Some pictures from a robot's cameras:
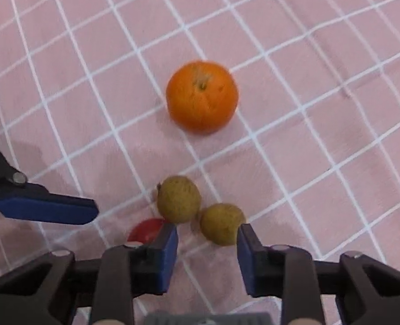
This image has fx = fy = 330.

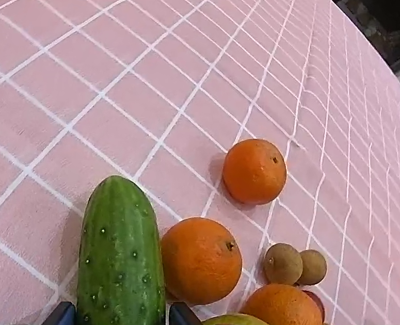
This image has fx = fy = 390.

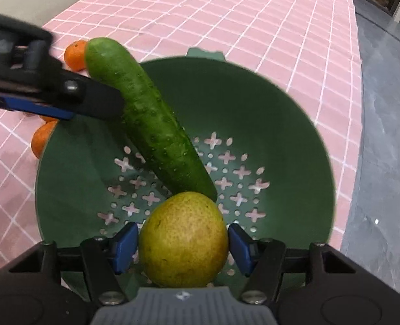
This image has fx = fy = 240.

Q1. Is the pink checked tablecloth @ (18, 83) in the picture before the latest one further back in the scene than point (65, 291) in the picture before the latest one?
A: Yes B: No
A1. A

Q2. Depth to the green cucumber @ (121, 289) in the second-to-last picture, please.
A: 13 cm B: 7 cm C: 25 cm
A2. A

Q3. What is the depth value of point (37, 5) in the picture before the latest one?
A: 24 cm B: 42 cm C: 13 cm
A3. A

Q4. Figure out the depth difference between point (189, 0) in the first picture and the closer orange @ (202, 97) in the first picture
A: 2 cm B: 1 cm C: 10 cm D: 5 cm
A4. D

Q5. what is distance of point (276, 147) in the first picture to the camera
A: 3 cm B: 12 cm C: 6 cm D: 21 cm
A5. D

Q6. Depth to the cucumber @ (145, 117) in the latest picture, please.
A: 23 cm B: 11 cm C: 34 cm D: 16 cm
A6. D

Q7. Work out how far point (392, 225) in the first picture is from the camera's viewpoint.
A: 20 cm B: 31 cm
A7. A

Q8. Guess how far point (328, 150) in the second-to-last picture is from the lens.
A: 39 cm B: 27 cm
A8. A

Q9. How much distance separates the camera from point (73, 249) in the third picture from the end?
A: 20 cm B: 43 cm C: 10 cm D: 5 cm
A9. A

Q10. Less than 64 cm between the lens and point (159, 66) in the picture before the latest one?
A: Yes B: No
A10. A

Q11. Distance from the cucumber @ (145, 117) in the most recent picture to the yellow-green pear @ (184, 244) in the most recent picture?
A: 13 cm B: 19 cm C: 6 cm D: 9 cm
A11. D

